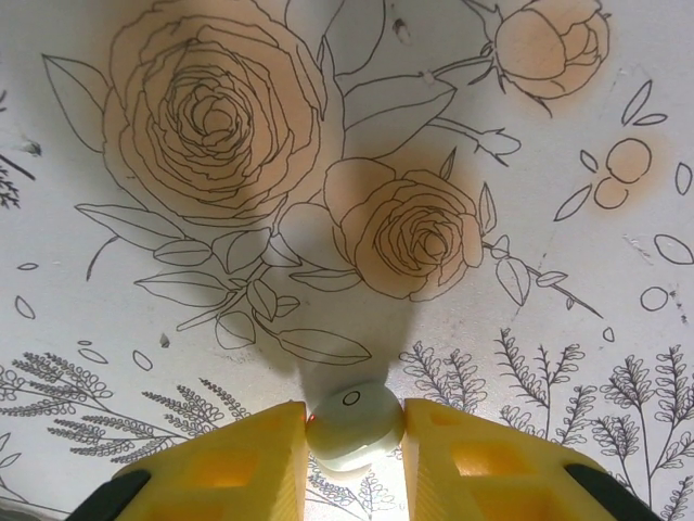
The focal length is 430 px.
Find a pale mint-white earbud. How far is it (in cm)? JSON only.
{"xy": [355, 426], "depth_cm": 8.6}
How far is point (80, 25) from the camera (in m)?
0.07
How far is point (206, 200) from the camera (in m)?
0.08
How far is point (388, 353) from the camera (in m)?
0.09
